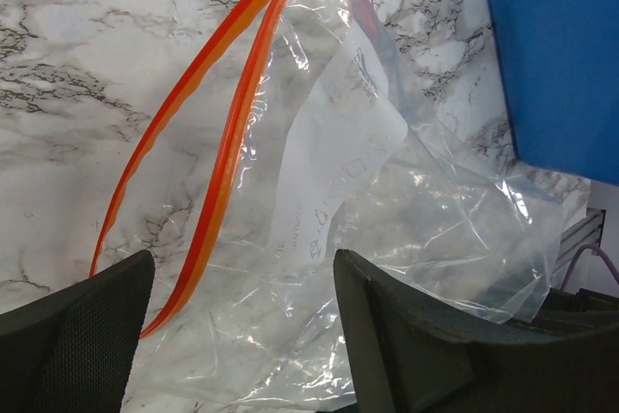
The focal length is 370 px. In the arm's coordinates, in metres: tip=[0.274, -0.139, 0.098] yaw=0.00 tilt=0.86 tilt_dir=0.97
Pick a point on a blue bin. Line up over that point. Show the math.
Blue bin: at (557, 34)
Spot straight below the gripper: (165, 217)
Offset right in the picture ~ 0.336 m
Offset up in the picture ~ 0.135 m
Picture right, in the arm's axes = (cos(yaw), sin(yaw)) = (cos(0.00), sin(0.00)) = (1.000, 0.000)
Picture up, in the arm's axes = (-sin(yaw), cos(yaw)) = (0.000, 1.000)
Move = offset right * picture right + offset up * picture up = 0.336 * (1.000, 0.000) + 0.135 * (0.000, 1.000) = (0.336, 0.135) m
New position = tip + move = (0.274, -0.139) + (0.336, 0.135) = (0.610, -0.004) m
Length of the move = sqrt(0.336**2 + 0.135**2) = 0.362 m
Lined up already (within 0.02 m)? 0.362 >= 0.02, so no
